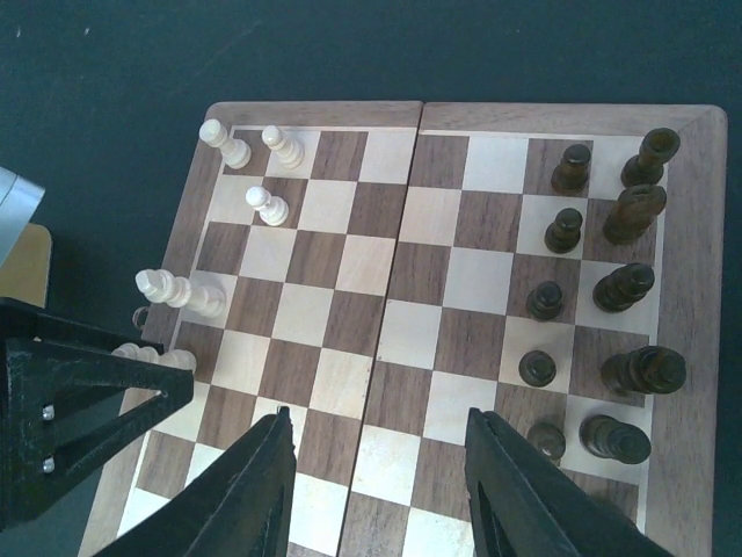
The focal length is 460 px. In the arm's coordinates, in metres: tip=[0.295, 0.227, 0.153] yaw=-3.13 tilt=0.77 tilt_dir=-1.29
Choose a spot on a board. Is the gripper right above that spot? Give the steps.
Board: pixel (377, 319)
Where the gripper would land: (443, 424)
Gap right in the image ≈ -0.030 m
Gap up in the image ≈ 0.050 m
Image right, in the arm's axes = (cos(yaw), sin(yaw)) = (cos(-3.13), sin(-3.13)) = (-1.000, -0.012)
Image up, in the arm's axes = (-sin(yaw), cos(yaw)) = (0.012, -1.000)
Move = gap right × image right + gap up × image up = -0.030 × (-1.000, -0.012) + 0.050 × (0.012, -1.000) = (0.031, -0.050) m
New position = tip + move = (0.295, 0.227) + (0.031, -0.050) = (0.326, 0.177) m
Length of the move = √(0.031² + (-0.050)²) = 0.059 m
Lined up (within 0.02 m)? 0.059 ≥ 0.02, so no
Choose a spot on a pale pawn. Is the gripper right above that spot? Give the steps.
Pale pawn: pixel (235, 151)
Where the gripper would land: (443, 424)
Gap right in the image ≈ -0.112 m
Gap up in the image ≈ 0.152 m
Image right, in the arm's axes = (cos(yaw), sin(yaw)) = (cos(-3.13), sin(-3.13)) = (-1.000, -0.012)
Image up, in the arm's axes = (-sin(yaw), cos(yaw)) = (0.012, -1.000)
Move = gap right × image right + gap up × image up = -0.112 × (-1.000, -0.012) + 0.152 × (0.012, -1.000) = (0.114, -0.151) m
New position = tip + move = (0.295, 0.227) + (0.114, -0.151) = (0.409, 0.076) m
Length of the move = √(0.114² + (-0.151)²) = 0.189 m
Lined up (within 0.02 m)? 0.189 ≥ 0.02, so no
